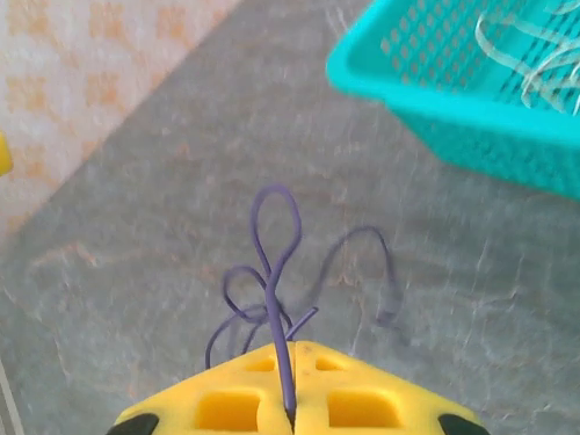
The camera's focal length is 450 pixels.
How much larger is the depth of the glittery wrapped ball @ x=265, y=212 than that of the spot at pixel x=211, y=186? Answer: Can't see any glittery wrapped ball.
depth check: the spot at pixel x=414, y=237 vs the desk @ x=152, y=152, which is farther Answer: The desk @ x=152, y=152.
